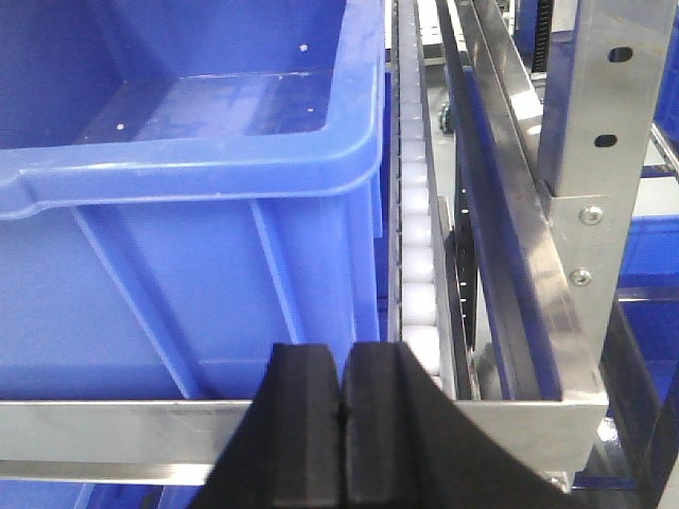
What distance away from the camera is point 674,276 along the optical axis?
3.643ft

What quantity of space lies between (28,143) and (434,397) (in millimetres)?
506

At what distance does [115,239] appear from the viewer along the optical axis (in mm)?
209

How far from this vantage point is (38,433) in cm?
30.1

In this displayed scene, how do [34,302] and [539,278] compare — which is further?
[539,278]

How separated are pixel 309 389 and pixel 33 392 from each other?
0.268 meters

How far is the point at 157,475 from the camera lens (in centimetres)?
32.4

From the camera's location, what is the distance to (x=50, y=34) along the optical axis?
1.706 feet

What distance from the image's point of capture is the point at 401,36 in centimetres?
68.2

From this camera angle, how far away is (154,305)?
9.42 inches

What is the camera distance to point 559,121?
0.316 meters

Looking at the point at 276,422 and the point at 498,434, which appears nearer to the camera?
the point at 276,422

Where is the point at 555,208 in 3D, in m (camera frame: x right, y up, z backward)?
(0.138, 0.019, -0.335)

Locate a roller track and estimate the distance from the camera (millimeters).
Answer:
(416, 244), 386 millimeters

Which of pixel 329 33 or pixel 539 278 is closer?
pixel 539 278

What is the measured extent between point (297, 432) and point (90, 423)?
0.256 m

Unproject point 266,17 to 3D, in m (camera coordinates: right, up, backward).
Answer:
(-0.081, 0.250, -0.594)

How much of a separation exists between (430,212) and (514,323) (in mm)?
113
